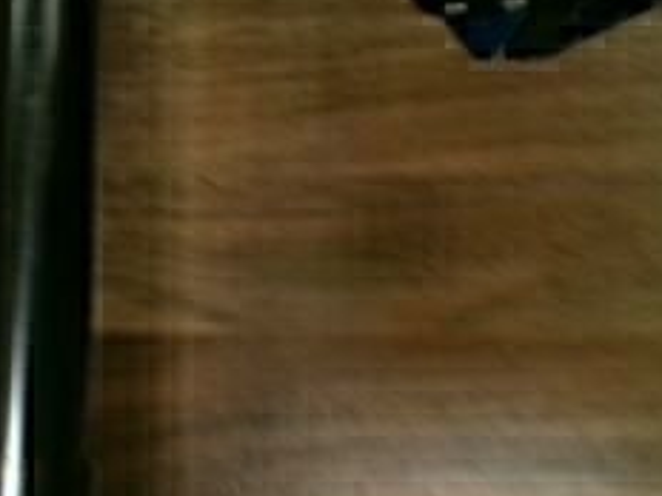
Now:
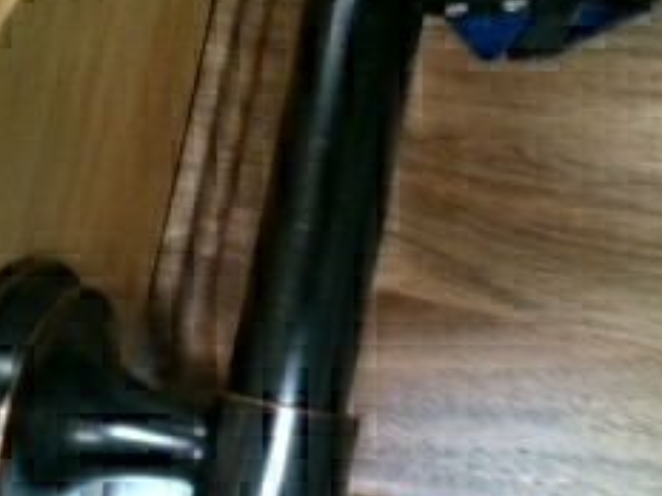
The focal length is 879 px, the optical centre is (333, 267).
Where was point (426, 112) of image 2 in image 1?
[121, 162]
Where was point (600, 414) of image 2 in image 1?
[309, 403]
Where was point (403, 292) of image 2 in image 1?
[123, 327]
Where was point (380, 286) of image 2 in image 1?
[102, 326]
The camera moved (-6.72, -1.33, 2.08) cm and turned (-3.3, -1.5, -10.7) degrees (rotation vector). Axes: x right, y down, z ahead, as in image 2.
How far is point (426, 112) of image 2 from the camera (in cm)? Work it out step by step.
Same point in image 1: (121, 162)
Lens distortion: small
Without the rotation = (121, 162) rotated by (3.3, 1.5, 10.7) degrees = (171, 76)
Parallax in x = 171 − 426 = -255 px
Pixels from centre = 171 − 333 = -162 px
Depth = (focal length × move right − pixels from centre × move ahead) / parallax = (879 × (-6.72) − (-162) × 2.08) / (-255) = (-5906.88 − (-336.96)) / (-255) = -5569.92 / (-255) = 21.8 cm
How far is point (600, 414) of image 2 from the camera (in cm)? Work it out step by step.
Same point in image 1: (309, 403)
Lens distortion: small
Without the rotation = (309, 403) rotated by (3.3, 1.5, 10.7) degrees = (312, 347)
Parallax in x = 312 − 600 = -288 px
Pixels from centre = 312 − 333 = -21 px
Depth = (focal length × move right − pixels from centre × move ahead) / parallax = (879 × (-6.72) − (-21) × 2.08) / (-288) = (-5906.88 − (-43.68)) / (-288) = -5863.2 / (-288) = 20.4 cm
